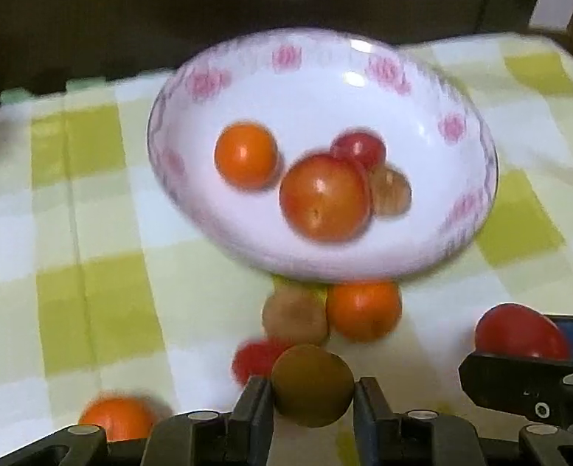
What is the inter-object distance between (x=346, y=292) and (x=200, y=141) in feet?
0.407

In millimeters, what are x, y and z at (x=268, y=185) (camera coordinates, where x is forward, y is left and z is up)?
(294, 10, 25)

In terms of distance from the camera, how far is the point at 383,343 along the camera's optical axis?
0.819ft

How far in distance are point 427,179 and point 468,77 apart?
12.1cm

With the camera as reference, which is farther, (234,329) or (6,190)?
(6,190)

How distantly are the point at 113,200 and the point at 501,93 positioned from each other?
0.887ft

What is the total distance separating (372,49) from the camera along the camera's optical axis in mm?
338

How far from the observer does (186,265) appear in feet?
0.876

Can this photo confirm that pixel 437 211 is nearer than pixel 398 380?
No

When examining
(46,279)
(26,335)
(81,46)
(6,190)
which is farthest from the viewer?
(81,46)

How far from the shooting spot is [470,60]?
0.388 meters

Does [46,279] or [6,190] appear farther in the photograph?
[6,190]

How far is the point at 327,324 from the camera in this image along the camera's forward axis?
23.4 cm

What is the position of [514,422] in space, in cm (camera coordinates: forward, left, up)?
(22.7, -10.4, -8.6)

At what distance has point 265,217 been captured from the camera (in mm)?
279

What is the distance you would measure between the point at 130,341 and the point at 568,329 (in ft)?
0.592

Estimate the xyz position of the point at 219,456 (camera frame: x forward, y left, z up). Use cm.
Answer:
(10.3, 1.4, -4.4)

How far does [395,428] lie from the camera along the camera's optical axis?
0.107 meters

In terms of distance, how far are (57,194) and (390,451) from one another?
244 millimetres

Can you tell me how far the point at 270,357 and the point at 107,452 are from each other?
0.126m

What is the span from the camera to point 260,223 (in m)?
0.276

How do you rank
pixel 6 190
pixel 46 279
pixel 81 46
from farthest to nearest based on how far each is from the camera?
1. pixel 81 46
2. pixel 6 190
3. pixel 46 279

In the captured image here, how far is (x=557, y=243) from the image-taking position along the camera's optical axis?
0.294m
